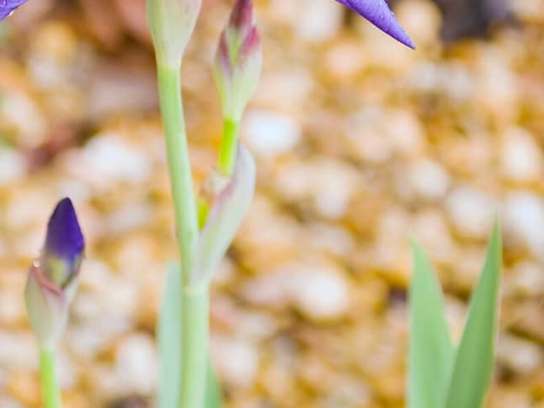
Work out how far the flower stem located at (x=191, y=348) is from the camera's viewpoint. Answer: About 434 mm
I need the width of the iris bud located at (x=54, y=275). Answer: About 12 mm
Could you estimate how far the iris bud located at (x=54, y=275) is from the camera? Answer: About 446 mm
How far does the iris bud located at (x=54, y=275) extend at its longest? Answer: About 40 mm
